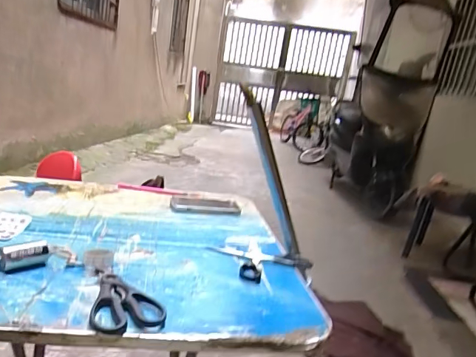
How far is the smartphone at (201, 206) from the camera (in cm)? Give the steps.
Opposite edges: (169, 204), (240, 206)
Physical size across the view ≈ 15.4 cm
Size in pixels = sqrt((240 - 169)^2 + (206 - 204)^2) = 71 px
Focal length ≈ 420 px
Distance from the camera = focal length * physical size / size in pixels = 420 * 15.4 / 71 = 91.1 cm
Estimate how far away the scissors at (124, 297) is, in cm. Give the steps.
Opposite edges: (109, 251), (109, 335)
Physical size across the view ≈ 10.6 cm
Size in pixels = 335 - 251 = 84 px
Distance from the camera = focal length * physical size / size in pixels = 420 * 10.6 / 84 = 53.0 cm
